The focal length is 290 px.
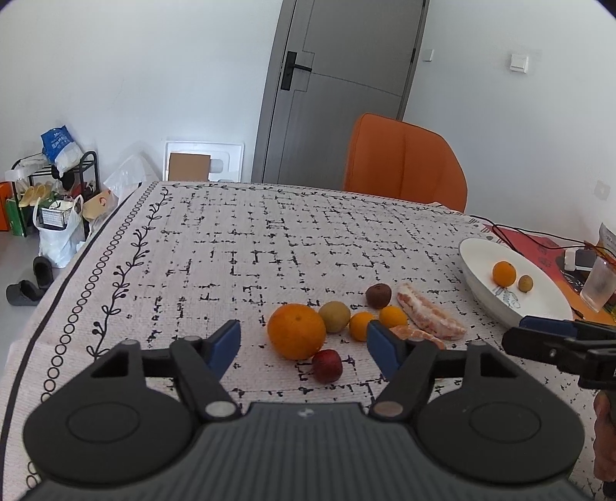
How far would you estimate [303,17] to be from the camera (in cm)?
117.1

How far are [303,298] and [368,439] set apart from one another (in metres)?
0.209

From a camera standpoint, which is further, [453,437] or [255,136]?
[255,136]

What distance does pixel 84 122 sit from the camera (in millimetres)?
1192

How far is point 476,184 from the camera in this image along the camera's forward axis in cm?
110.3

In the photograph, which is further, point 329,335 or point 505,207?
point 505,207

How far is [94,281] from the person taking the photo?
0.214 meters

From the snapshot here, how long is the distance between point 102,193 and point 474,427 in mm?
1783

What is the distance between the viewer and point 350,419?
56 mm

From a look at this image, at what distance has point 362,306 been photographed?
10.62 inches

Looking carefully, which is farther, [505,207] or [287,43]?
[287,43]

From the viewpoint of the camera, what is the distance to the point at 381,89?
150.6 cm

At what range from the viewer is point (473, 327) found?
266 mm

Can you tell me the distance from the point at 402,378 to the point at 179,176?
5.518 feet

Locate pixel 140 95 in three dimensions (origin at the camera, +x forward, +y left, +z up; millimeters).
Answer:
(1226, 932, 911)

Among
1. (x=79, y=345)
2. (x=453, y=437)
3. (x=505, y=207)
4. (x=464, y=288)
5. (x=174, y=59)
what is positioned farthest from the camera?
(x=174, y=59)

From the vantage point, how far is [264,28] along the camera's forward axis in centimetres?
118.2

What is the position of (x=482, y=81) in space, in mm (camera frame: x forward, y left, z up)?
(960, -829, 818)

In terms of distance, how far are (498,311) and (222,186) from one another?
0.436 meters

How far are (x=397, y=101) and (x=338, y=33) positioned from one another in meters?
0.576

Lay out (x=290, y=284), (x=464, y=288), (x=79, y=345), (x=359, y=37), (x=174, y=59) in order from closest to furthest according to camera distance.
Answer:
1. (x=79, y=345)
2. (x=290, y=284)
3. (x=464, y=288)
4. (x=174, y=59)
5. (x=359, y=37)

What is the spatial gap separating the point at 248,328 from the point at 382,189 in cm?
68.3

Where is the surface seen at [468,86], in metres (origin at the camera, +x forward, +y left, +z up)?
(1.054, -0.802, 0.840)
